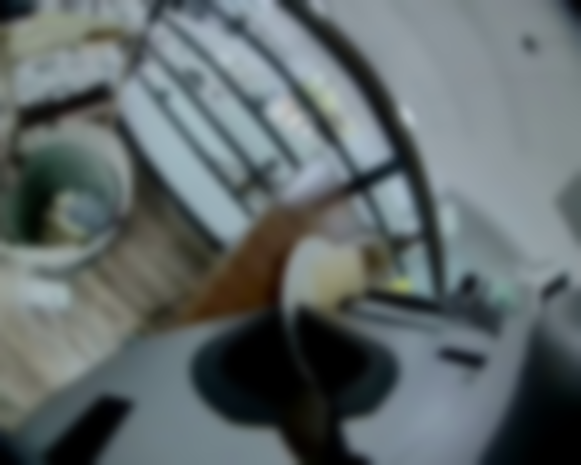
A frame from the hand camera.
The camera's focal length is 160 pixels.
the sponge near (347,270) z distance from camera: 9.6 centimeters
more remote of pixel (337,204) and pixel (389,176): Pixel (389,176)
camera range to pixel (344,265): 9.7 centimeters
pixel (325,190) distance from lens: 30.8 centimeters
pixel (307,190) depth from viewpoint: 23.3 centimeters
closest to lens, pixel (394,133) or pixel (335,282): Pixel (335,282)
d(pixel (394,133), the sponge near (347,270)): 57.3 centimeters
